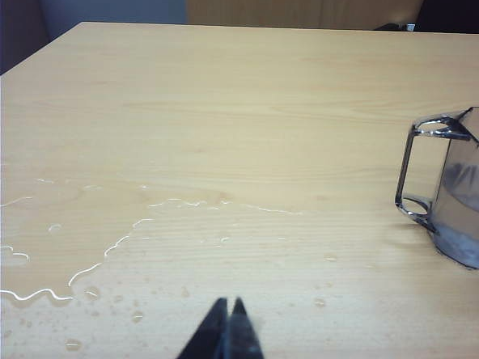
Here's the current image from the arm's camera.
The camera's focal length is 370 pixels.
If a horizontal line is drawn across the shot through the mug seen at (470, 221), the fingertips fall below it.
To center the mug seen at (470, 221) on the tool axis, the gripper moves 15 centimetres right and 8 centimetres down.
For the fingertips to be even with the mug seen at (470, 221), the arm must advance 14 centimetres.
